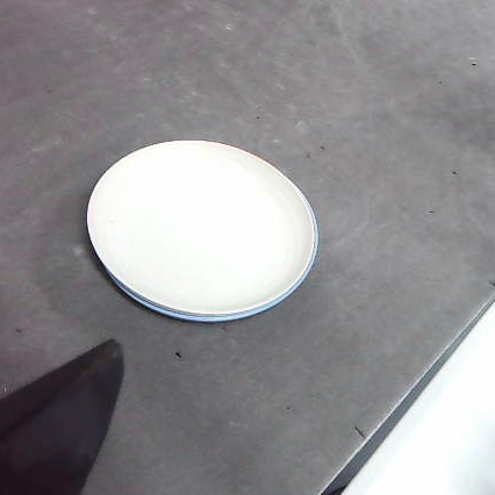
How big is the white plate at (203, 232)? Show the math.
Real size: about 21.0 cm
Opposite edges: (88, 230), (316, 230)
Apparent size = 316 - 88 = 228 px
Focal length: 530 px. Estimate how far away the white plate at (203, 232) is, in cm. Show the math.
Depth = focal length * real size / apparent size = 530 * 21.0 / 228 = 48.8 cm
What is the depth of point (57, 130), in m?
0.559
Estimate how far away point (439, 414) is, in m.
0.445
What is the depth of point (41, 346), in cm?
41.3
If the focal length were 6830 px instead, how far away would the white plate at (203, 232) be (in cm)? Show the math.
Depth = focal length * real size / apparent size = 6830 * 21.0 / 228 = 629.1 cm
